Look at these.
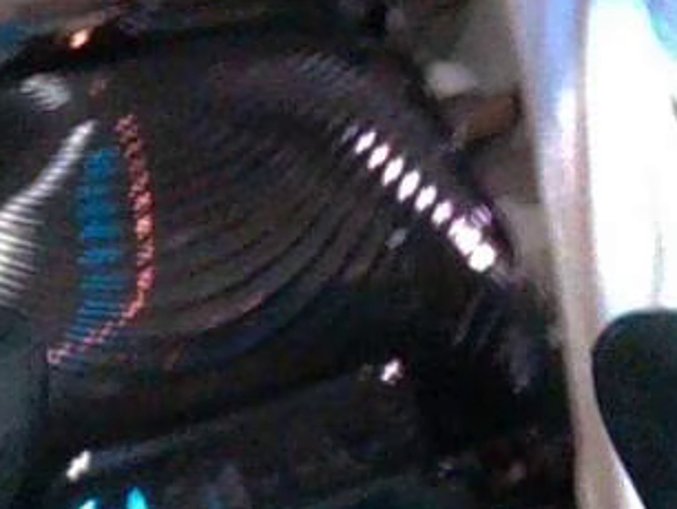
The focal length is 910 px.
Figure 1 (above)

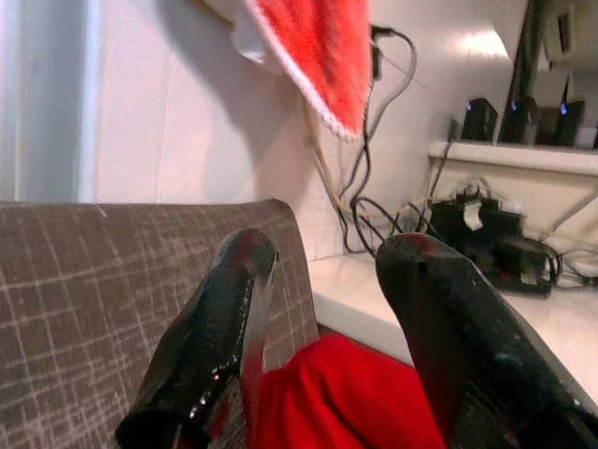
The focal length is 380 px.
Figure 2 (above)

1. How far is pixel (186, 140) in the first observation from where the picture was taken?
58.0 centimeters
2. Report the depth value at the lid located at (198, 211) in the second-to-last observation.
56.2 centimeters
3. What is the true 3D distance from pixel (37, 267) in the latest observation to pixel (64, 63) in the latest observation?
19.7 centimeters
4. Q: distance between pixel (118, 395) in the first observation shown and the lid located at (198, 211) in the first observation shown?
12.4 centimeters
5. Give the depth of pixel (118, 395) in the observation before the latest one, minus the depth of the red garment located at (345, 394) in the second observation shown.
31.7 centimeters
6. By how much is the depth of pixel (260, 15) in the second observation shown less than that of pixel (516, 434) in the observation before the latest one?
31.6 centimeters
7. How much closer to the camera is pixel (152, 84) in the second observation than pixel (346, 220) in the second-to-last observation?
25.5 centimeters
